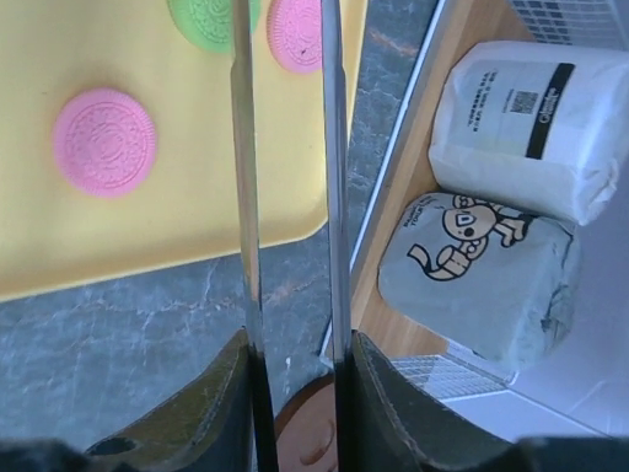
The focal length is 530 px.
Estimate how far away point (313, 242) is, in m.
0.348
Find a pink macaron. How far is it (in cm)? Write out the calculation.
Location: (103, 132)
Edge pixels: (58, 119), (151, 166)
Apparent span = sqrt((151 - 58)^2 + (166 - 119)^2) = 104 px
True span: about 4.2 cm
Distance from the camera = focal length * true span / apparent span = 530 * 4.2 / 104 = 21.4 cm
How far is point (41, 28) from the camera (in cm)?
19.1
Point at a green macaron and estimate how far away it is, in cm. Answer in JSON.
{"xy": [202, 23], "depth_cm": 23.3}
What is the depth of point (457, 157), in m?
0.365
